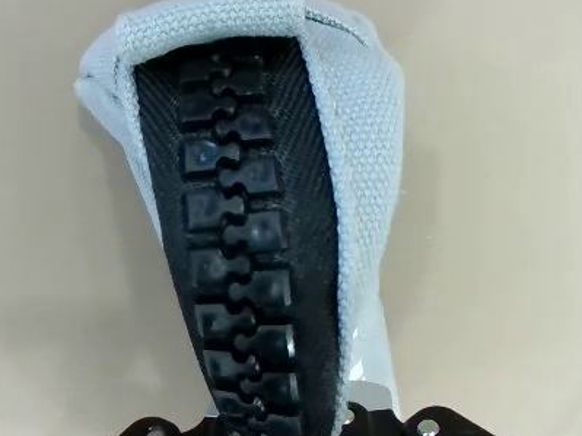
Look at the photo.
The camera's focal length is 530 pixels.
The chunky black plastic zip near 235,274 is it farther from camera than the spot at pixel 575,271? No.
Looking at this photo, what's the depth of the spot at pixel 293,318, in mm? 74 mm from the camera.
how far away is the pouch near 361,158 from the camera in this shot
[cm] Close to 8.4 cm.
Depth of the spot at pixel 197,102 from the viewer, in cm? Depth: 7.5 cm.
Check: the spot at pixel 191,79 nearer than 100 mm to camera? Yes.
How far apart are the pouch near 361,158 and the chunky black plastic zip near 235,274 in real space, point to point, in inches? About 1.1 in apart.
